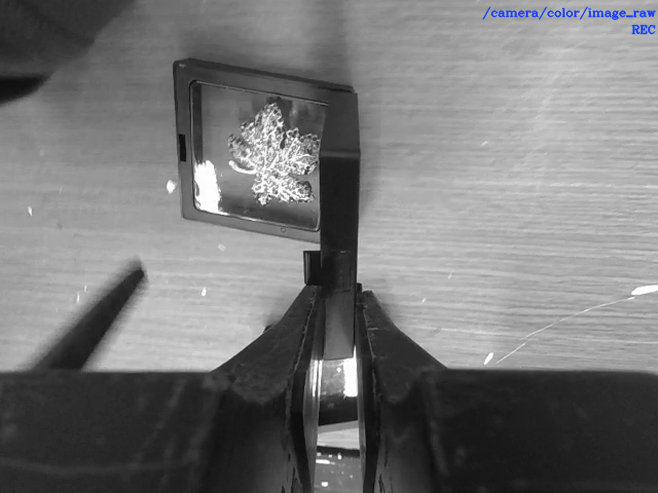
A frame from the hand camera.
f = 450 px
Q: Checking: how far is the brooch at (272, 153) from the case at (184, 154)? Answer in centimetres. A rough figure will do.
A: 4 cm
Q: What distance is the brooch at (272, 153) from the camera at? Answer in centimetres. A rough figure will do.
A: 19 cm
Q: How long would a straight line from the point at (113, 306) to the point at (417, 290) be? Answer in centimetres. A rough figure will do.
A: 14 cm
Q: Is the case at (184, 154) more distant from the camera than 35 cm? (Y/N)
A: N
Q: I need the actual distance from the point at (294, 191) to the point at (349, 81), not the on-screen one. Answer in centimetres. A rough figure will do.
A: 5 cm
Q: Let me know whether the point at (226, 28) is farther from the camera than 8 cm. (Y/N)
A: Y
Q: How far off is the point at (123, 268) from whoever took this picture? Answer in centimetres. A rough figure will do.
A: 24 cm
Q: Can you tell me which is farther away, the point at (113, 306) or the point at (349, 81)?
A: The point at (349, 81)
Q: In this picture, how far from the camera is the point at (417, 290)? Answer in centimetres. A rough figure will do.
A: 22 cm
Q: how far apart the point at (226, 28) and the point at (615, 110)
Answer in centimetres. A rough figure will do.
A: 15 cm
